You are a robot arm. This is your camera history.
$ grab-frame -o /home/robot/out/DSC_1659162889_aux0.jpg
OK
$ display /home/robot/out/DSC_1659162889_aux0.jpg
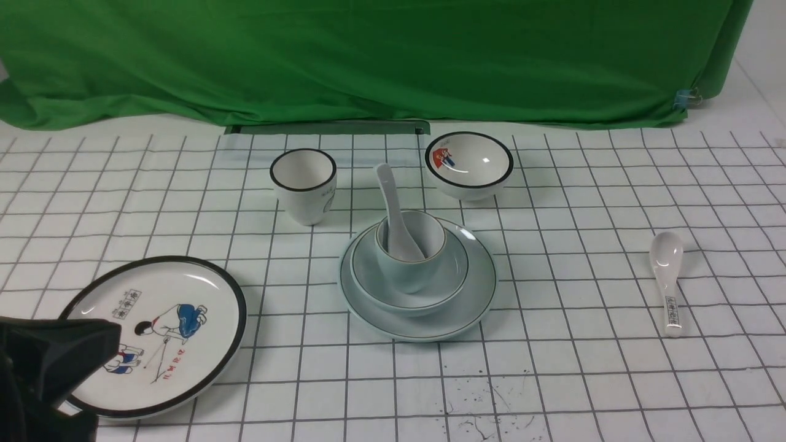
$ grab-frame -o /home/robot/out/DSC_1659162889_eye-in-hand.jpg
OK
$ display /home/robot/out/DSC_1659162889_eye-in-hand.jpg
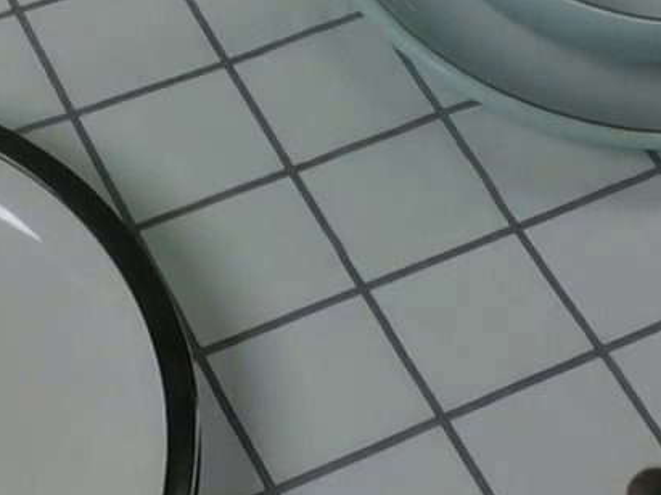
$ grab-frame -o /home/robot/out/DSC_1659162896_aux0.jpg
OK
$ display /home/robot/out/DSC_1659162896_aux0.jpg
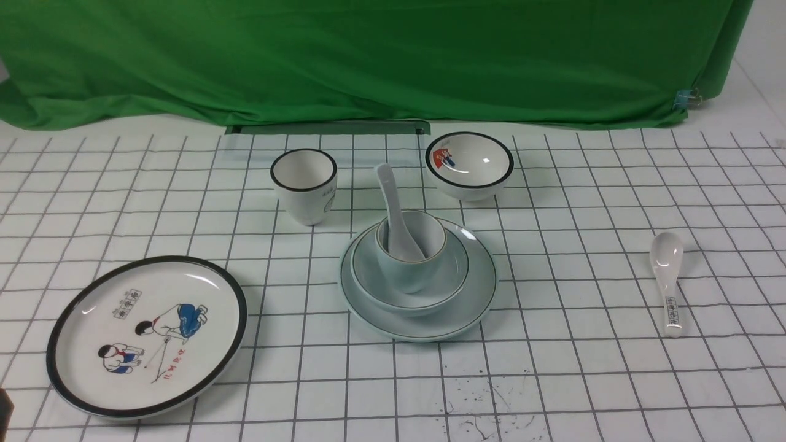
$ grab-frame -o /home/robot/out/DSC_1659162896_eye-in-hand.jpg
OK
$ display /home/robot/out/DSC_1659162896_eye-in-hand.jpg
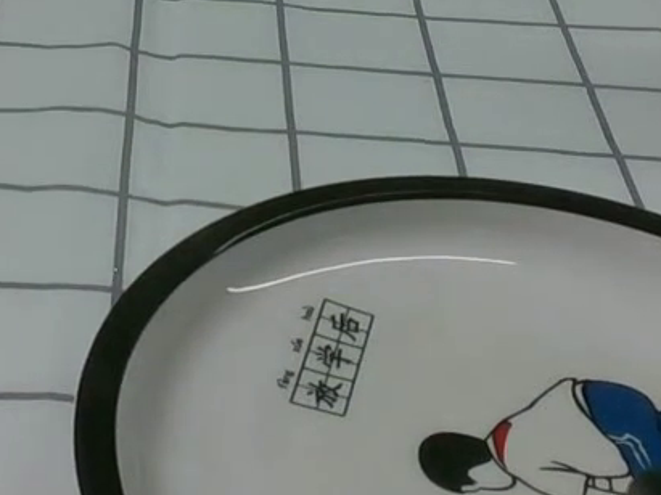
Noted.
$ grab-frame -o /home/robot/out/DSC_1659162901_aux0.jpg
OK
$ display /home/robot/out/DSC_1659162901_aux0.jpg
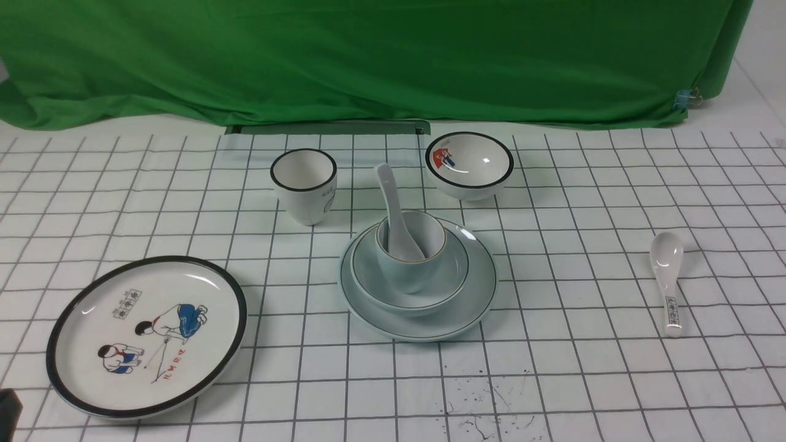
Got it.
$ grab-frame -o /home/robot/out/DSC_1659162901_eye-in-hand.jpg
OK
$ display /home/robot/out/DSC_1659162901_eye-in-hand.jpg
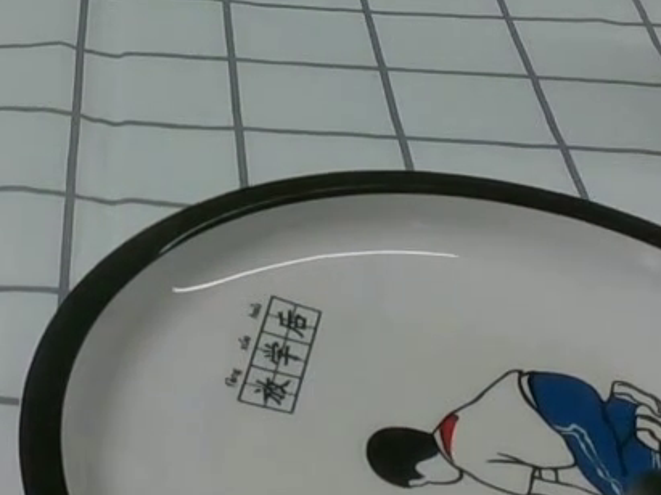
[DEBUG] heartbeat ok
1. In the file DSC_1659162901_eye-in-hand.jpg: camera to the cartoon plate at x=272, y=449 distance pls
The distance from the camera to the cartoon plate at x=272, y=449 comes out to 30.4 cm.
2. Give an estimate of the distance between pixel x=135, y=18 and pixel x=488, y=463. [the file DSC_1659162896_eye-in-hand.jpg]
Between pixel x=135, y=18 and pixel x=488, y=463, the distance is 21.2 cm.
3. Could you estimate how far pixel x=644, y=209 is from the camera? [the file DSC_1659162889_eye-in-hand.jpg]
From the lens, pixel x=644, y=209 is about 40.4 cm away.
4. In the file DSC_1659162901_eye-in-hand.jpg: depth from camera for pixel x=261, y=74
The distance between the lens and pixel x=261, y=74 is 44.1 cm.
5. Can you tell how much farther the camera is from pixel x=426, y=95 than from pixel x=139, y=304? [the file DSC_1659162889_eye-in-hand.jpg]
Along the depth axis, pixel x=426, y=95 lies beyond pixel x=139, y=304 by 7.4 cm.
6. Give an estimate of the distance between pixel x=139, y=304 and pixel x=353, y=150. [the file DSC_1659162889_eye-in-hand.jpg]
As the crow flies, pixel x=139, y=304 to pixel x=353, y=150 is 8.9 cm.
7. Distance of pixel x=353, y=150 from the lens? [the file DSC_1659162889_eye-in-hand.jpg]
Along the camera's viewing axis, pixel x=353, y=150 is 39.8 cm out.
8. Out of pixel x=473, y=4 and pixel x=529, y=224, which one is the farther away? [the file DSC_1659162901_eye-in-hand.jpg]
Given pixel x=473, y=4 and pixel x=529, y=224, the farther one from the lens is pixel x=473, y=4.
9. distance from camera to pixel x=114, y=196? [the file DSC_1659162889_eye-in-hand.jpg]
The camera is separated from pixel x=114, y=196 by 37.9 cm.
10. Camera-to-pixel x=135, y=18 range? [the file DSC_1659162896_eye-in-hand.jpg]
As far as I can tell, pixel x=135, y=18 is 45.9 cm from the camera.
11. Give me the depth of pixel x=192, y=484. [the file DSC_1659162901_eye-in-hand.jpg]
The distance from the camera to pixel x=192, y=484 is 29.1 cm.
